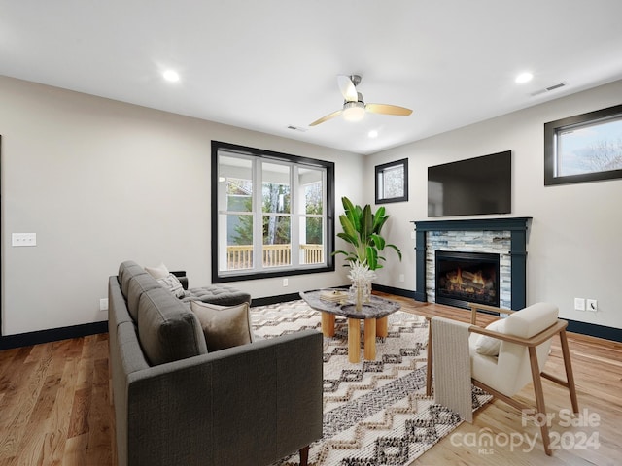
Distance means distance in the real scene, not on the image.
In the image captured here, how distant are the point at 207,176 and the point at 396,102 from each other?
8.68 feet

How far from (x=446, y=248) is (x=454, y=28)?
3.11 m

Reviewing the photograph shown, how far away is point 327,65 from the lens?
109 inches

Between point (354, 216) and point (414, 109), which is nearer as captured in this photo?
point (414, 109)

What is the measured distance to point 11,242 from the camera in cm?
300

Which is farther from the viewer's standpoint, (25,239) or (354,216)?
(354,216)

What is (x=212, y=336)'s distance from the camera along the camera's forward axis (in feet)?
4.50

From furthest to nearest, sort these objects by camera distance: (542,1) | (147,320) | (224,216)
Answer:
(224,216), (542,1), (147,320)

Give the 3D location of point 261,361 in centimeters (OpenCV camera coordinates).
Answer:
(-20, 52, 120)

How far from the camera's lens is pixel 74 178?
10.8 ft

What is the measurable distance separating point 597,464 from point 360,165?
516cm

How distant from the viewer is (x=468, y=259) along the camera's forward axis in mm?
4363

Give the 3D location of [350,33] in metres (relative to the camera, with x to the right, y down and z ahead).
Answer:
(0.30, -1.55, 2.32)

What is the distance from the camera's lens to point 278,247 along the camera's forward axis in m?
5.05

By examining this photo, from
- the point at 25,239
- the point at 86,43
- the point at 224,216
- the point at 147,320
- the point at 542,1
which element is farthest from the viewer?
the point at 224,216

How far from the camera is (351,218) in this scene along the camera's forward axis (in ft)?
17.6

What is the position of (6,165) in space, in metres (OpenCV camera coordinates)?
(-3.04, -0.67, 3.00)

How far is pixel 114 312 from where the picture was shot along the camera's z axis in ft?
5.98

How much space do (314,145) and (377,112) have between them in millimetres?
2390

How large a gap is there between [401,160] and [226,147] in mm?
2991

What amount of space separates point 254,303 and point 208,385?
11.8ft

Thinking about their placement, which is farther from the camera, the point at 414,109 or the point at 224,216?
the point at 224,216

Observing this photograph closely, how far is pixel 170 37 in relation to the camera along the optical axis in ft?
7.80
